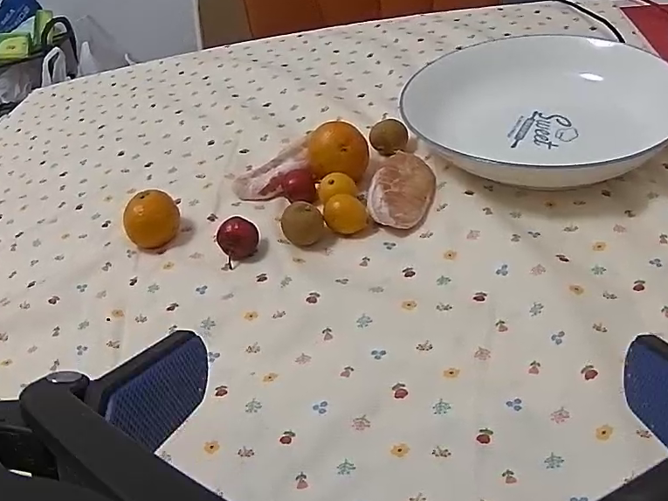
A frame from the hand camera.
1. Please determine how far apart the pale pink peeled citrus segment at (402, 186) and the orange at (149, 218) are. Measure in cm. Leave out the unit.
16.7
2. Does the pale pink peeled citrus segment at (402, 186) fit in 7 cm of space side to side?
yes
3. Which is farther out, the white plate or the pale pink peeled citrus segment at (402, 186)?
white plate
4. What depth does the camera see the orange at (149, 218) at? Measure in cm. Leave out the unit.
40.4
